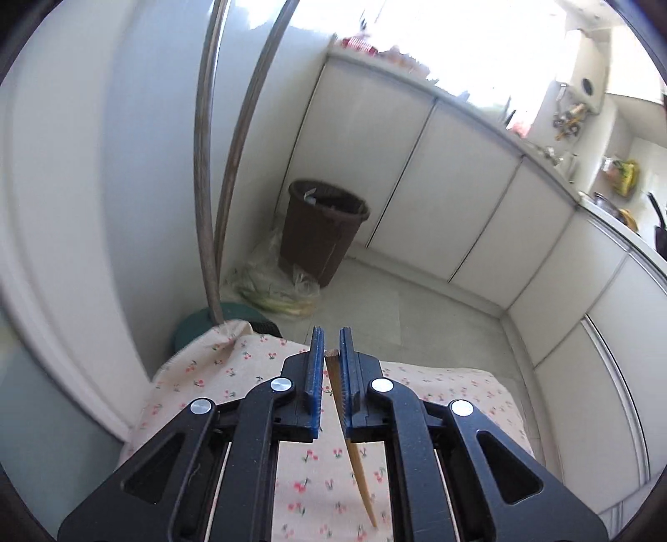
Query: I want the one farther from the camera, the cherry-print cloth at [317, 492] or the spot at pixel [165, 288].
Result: The spot at pixel [165, 288].
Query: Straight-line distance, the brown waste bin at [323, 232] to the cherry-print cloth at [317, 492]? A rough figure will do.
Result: 0.62 m.
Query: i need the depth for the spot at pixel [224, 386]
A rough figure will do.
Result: 0.26 m.
